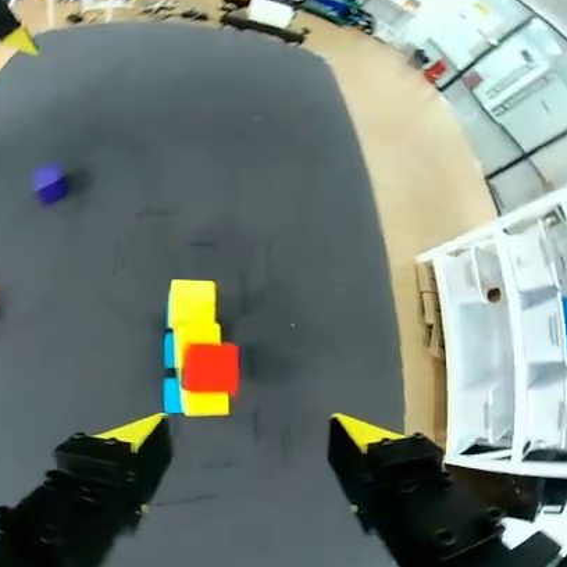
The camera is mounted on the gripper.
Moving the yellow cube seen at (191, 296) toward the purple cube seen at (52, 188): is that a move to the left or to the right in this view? left
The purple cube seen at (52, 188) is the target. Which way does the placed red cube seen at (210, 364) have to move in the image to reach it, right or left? left
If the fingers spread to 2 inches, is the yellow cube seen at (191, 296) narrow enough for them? yes
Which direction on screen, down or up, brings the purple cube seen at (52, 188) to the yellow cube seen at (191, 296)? down
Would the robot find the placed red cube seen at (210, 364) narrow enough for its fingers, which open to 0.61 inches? no
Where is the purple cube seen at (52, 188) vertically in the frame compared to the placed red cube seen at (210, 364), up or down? up
